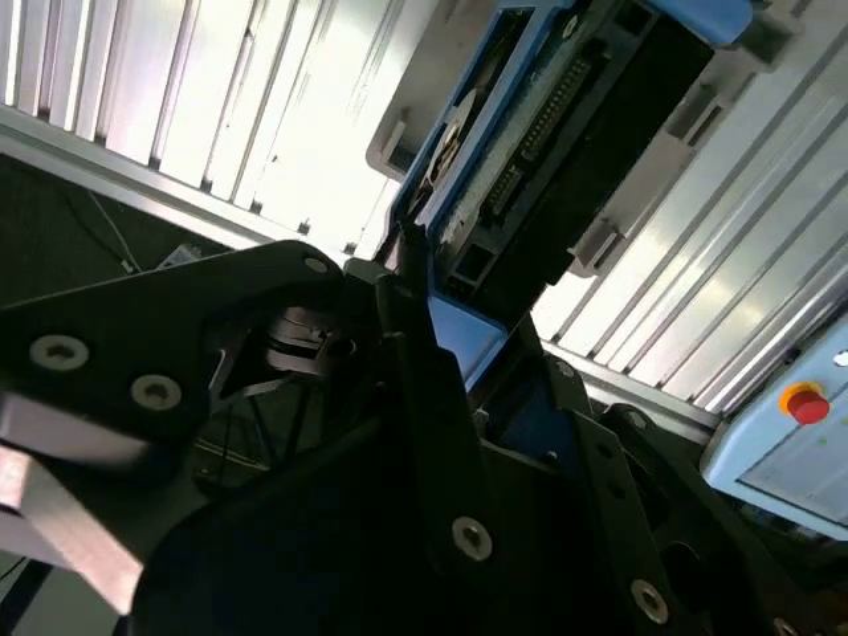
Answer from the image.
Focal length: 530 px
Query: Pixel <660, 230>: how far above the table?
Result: It's 0.0 cm up.
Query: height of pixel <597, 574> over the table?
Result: Its height is 35.3 cm.
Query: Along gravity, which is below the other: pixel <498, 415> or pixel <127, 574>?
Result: Pixel <498, 415> is lower.
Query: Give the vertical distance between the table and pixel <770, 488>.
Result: It's 3.2 cm up.
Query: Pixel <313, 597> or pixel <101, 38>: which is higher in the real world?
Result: Pixel <313, 597> is higher.
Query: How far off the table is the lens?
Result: It's 39.7 cm up.
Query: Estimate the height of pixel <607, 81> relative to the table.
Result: Its height is 29.1 cm.
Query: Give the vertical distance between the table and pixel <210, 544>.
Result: It's 36.0 cm up.
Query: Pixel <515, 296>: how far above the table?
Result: It's 29.2 cm up.
